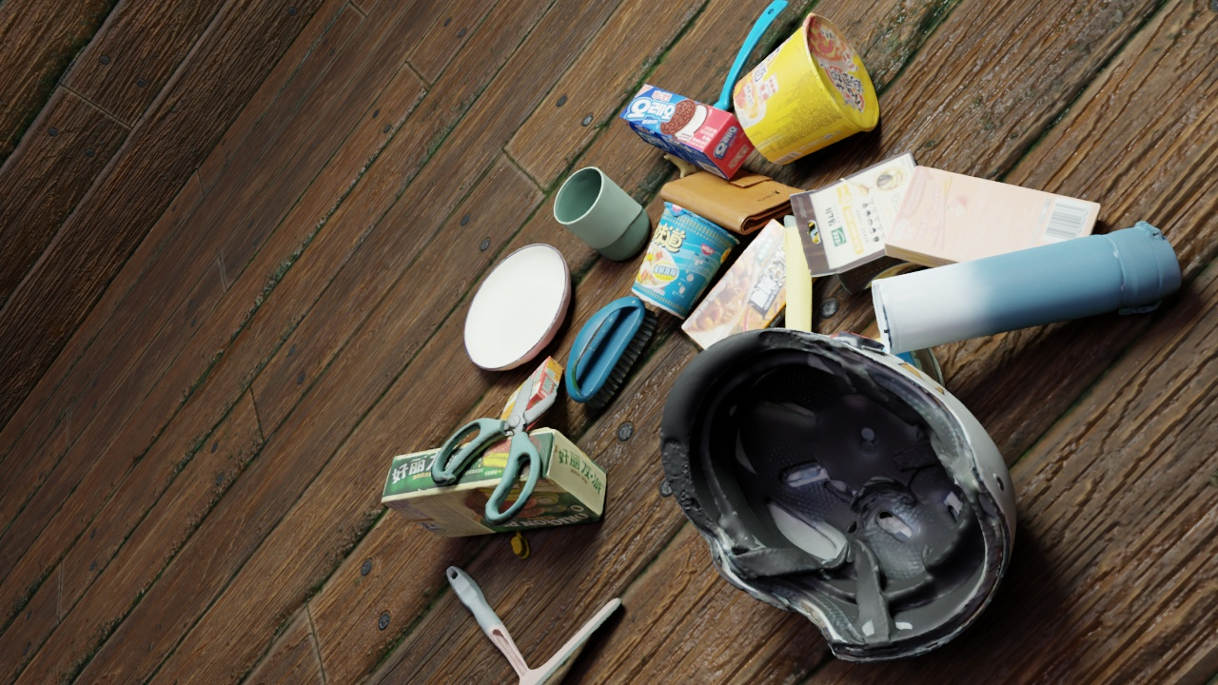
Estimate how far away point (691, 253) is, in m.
0.951
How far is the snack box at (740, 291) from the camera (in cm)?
92.9
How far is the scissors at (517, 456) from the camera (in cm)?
93.1
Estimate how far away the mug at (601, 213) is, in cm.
112.0
